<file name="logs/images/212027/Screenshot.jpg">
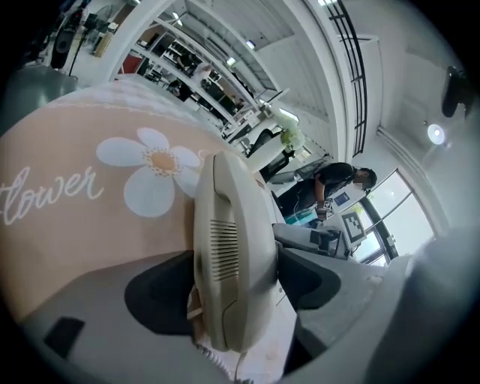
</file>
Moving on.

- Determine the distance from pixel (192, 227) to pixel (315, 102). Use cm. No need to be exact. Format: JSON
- {"value_cm": 347}
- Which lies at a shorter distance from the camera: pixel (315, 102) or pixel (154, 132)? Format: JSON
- {"value": "pixel (154, 132)"}
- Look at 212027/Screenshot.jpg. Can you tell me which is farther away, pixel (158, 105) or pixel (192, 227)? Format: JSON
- {"value": "pixel (158, 105)"}
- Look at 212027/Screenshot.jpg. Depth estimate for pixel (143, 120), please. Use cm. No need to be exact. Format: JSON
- {"value_cm": 16}
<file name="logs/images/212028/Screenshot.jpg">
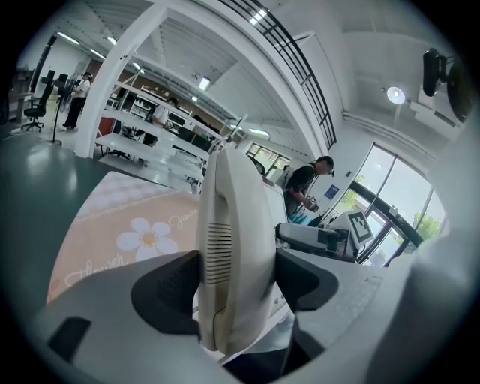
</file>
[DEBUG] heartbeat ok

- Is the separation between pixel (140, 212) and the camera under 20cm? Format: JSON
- {"value": false}
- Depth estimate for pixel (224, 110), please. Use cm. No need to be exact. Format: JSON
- {"value_cm": 157}
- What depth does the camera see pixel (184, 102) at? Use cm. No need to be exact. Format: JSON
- {"value_cm": 432}
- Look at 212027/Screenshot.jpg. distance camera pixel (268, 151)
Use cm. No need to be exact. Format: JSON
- {"value_cm": 41}
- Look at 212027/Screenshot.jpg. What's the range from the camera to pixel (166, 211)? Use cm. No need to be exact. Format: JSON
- {"value_cm": 12}
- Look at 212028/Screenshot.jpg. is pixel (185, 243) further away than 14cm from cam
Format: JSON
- {"value": true}
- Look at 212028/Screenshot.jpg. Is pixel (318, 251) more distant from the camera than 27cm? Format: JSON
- {"value": false}
